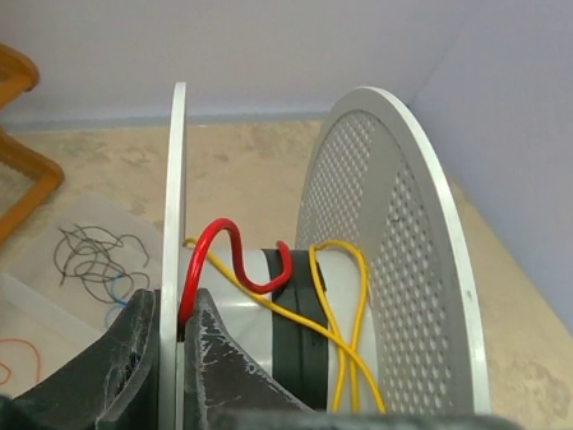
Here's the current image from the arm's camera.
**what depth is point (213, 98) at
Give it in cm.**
Point (213, 98) appears at a camera distance of 84.8cm.

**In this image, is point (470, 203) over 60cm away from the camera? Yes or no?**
Yes

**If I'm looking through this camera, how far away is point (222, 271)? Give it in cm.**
From the lens, point (222, 271) is about 16.7cm away.

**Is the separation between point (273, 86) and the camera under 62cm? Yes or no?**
No

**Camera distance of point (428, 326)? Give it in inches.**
Point (428, 326) sits 5.4in from the camera.

